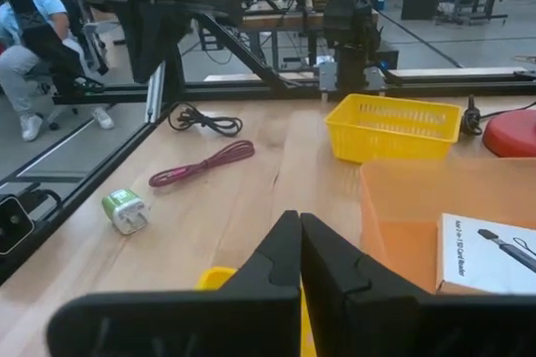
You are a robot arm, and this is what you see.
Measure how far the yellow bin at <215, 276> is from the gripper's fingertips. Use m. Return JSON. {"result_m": 0.121}
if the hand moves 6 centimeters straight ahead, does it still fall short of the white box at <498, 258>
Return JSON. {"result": true}
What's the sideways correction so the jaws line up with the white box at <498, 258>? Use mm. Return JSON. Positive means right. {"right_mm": 168}
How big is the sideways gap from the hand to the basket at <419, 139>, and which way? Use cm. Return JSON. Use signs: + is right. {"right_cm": 14.9}
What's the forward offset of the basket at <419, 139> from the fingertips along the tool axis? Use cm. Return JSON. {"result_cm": 25.8}
